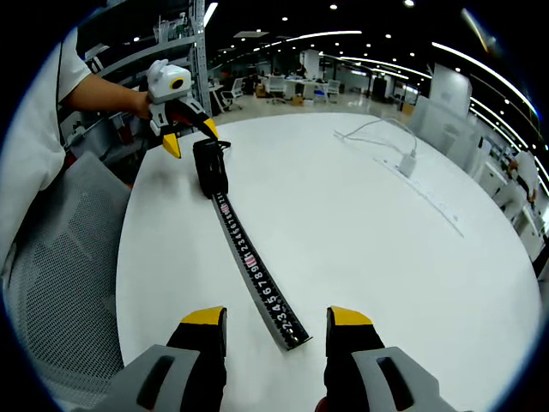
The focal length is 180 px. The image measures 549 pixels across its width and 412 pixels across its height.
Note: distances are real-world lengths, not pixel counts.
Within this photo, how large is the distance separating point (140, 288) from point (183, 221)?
11.7 centimetres

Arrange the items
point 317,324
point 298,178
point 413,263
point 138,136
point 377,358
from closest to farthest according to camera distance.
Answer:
point 377,358, point 317,324, point 413,263, point 298,178, point 138,136

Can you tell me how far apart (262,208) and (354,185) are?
0.168 metres

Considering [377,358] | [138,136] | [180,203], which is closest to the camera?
[377,358]

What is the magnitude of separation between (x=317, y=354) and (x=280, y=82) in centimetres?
444.2

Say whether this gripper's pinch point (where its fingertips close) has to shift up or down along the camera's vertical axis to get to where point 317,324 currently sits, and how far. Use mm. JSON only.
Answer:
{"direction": "down", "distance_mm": 42}

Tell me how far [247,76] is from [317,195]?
213.81 inches

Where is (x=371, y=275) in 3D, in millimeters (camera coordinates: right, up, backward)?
(111, -68, -184)

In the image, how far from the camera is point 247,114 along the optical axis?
2.862m

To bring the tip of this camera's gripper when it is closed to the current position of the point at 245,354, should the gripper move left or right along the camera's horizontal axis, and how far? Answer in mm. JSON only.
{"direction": "left", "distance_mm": 33}

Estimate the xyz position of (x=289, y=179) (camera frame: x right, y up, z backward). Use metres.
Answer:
(0.021, 0.064, -0.303)

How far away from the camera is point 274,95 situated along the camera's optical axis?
3504 millimetres

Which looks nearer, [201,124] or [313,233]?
[313,233]

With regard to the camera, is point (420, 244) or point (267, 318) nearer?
point (267, 318)

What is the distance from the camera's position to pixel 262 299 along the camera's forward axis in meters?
0.164

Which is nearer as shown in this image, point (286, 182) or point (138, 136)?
point (286, 182)

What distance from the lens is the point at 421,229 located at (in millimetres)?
228

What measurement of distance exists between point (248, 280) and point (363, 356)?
148 mm

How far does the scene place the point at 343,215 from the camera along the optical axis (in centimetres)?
24.9

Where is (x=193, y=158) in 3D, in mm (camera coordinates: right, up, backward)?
(-208, 147, -402)

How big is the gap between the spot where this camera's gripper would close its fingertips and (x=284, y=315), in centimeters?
3.9

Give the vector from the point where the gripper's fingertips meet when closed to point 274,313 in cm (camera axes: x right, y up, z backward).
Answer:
(-0.6, -2.8, -2.8)

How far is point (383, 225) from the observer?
23.5cm

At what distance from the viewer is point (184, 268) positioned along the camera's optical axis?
190 millimetres

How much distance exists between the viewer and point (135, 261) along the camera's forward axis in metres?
0.190

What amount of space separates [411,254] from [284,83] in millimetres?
4342

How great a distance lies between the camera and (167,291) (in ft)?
0.553
